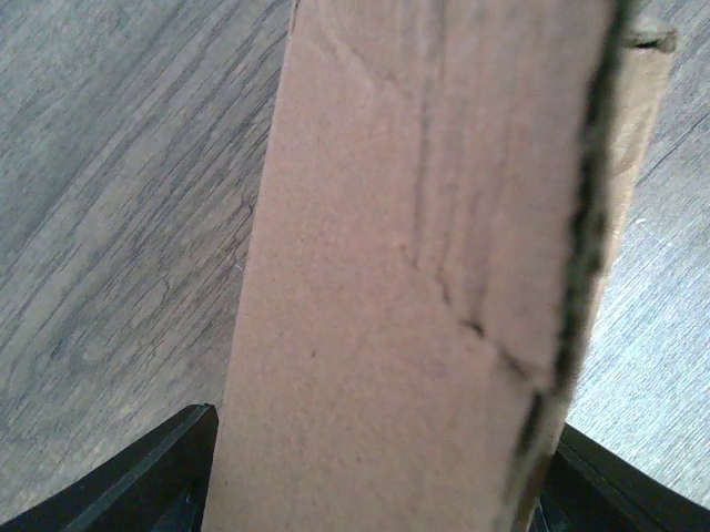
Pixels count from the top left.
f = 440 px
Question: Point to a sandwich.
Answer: I can't find the sandwich in this picture.

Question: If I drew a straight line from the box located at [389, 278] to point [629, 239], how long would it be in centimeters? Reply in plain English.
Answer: About 14.2 centimeters, straight-line.

